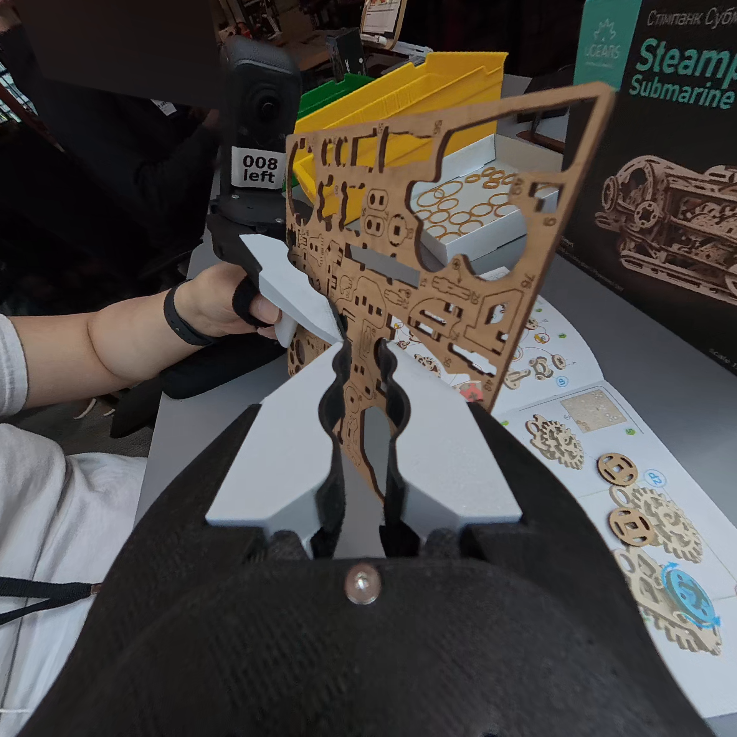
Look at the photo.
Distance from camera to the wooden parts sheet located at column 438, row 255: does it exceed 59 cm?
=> No.
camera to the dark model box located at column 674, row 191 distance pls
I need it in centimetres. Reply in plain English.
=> Relative to the camera, the dark model box located at column 674, row 191 sits at a depth of 18.0 cm.
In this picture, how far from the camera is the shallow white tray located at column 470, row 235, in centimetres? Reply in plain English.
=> The z-distance from the camera to the shallow white tray located at column 470, row 235 is 31.2 cm.
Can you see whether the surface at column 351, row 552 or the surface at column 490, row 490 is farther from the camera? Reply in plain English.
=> Measured from the camera, the farther of the surface at column 351, row 552 and the surface at column 490, row 490 is the surface at column 351, row 552.
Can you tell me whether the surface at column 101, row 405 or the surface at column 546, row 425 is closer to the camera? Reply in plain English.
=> Depth-wise, of the surface at column 101, row 405 and the surface at column 546, row 425, the nearer is the surface at column 546, row 425.
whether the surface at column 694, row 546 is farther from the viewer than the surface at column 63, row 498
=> No.
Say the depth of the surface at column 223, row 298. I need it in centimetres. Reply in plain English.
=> The surface at column 223, row 298 sits 24.0 cm from the camera.
